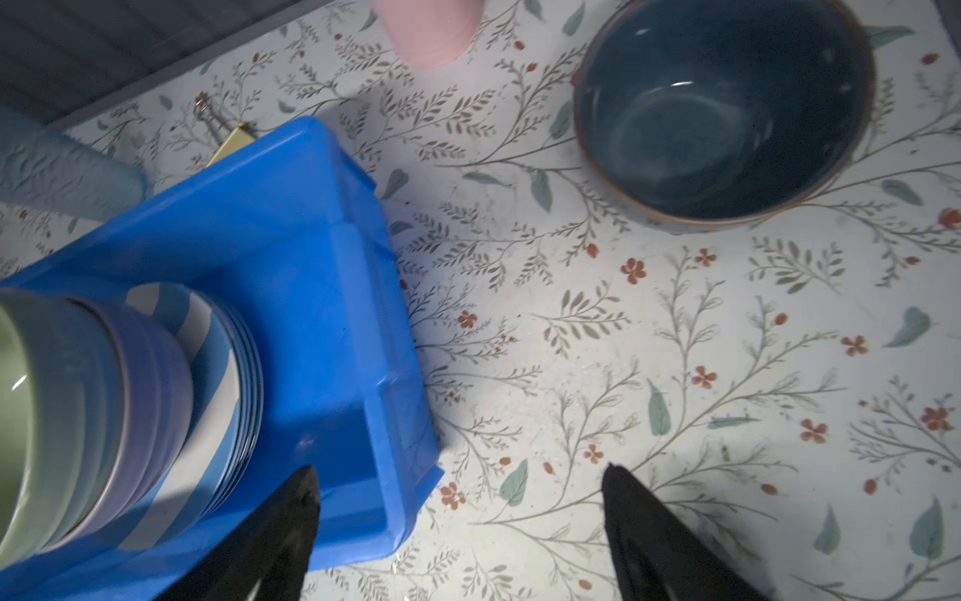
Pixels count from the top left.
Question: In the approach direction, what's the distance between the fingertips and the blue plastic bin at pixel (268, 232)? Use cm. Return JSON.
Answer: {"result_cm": 23.4}

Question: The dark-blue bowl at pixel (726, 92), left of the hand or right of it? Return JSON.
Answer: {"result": "right"}

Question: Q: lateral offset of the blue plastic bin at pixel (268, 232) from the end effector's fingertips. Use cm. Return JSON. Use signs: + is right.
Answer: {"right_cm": -17.1}

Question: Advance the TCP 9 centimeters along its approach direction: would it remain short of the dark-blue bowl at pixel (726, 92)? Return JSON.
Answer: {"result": true}

